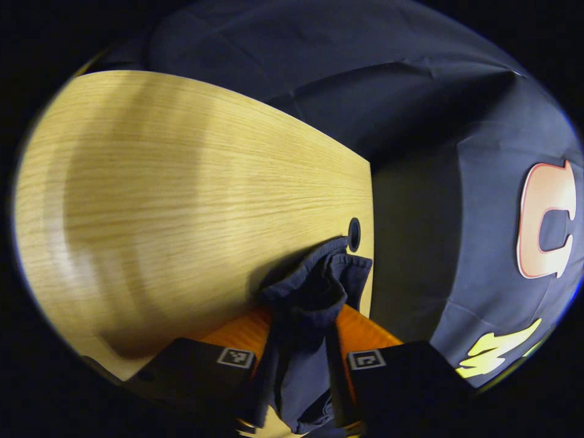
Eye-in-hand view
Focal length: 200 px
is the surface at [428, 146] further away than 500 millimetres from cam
no

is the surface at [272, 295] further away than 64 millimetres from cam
yes

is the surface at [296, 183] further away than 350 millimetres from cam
no

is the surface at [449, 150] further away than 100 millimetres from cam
yes

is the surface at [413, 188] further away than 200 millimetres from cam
yes

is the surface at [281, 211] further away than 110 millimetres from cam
yes

